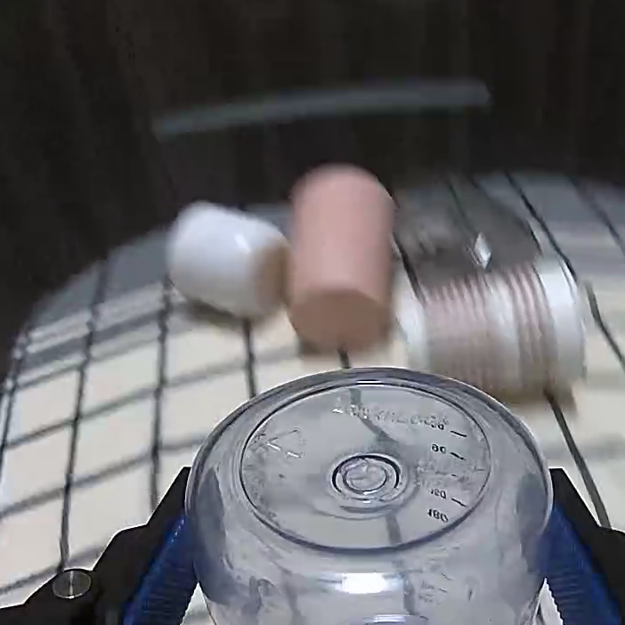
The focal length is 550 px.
- Quick check: width of the pink cup at 340,265? Roughly is fine. Answer in a sentence.
- In reality, the pink cup at 340,265 is 62mm wide.
